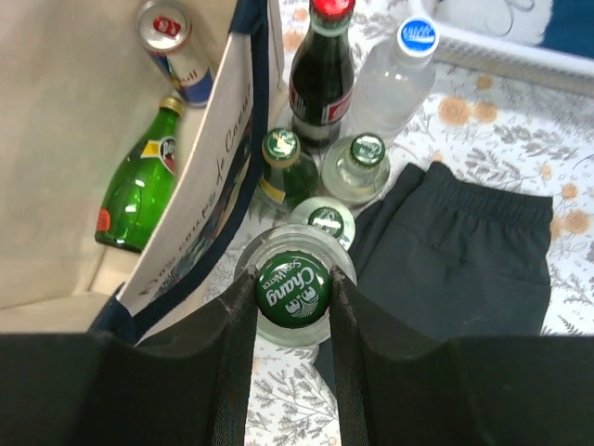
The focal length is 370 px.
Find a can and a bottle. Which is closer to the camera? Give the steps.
Can: at (165, 32), depth ~ 32.9 cm
Bottle: at (141, 186), depth ~ 39.1 cm
Compare the depths: 32.9 < 39.1
Closer: can
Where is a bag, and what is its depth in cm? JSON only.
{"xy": [83, 88], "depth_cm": 33.2}
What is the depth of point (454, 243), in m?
0.414
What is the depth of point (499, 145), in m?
0.455
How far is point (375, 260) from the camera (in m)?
0.407
